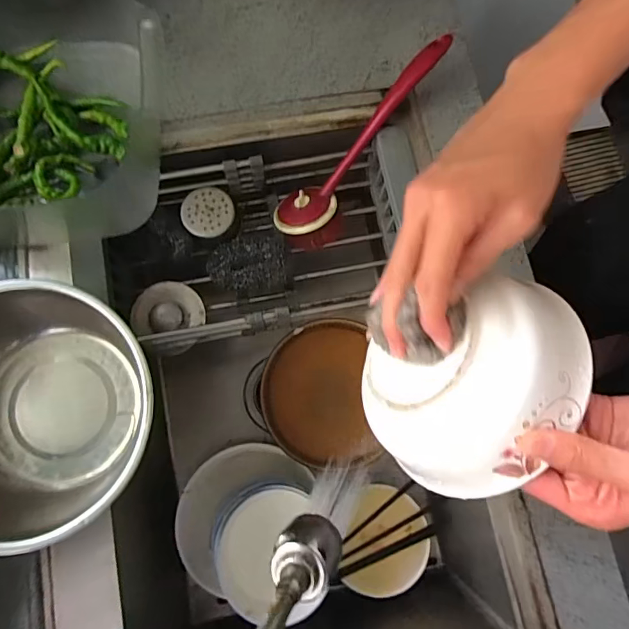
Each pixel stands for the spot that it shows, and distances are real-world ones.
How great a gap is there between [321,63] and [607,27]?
0.35 m

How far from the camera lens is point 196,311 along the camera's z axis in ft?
1.75

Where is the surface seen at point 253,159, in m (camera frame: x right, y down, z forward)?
(-0.069, -0.176, 0.521)

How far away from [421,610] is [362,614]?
66mm

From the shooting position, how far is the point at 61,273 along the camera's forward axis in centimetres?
51.1

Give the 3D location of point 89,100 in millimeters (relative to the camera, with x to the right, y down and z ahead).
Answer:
(-236, -224, 482)

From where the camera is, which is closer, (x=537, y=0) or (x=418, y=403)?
(x=418, y=403)

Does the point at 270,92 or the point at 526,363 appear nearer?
the point at 526,363

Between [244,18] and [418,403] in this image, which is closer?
[418,403]

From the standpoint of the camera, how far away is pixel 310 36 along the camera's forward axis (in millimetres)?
538

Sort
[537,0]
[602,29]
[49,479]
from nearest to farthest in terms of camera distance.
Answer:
[602,29] → [49,479] → [537,0]

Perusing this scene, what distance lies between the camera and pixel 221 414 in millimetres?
719

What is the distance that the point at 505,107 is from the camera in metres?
0.27

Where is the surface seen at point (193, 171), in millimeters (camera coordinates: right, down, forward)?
(-136, -160, 516)

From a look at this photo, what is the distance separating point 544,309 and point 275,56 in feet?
1.39

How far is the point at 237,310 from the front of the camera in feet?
1.80

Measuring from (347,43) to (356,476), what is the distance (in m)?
0.51

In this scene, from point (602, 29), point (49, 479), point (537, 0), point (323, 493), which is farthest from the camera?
point (537, 0)

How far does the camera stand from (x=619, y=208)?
561mm

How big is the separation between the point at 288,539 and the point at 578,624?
310 millimetres

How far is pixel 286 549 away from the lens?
0.33 metres

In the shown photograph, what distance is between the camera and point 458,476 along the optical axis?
0.29 metres

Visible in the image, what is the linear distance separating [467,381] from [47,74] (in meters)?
0.52
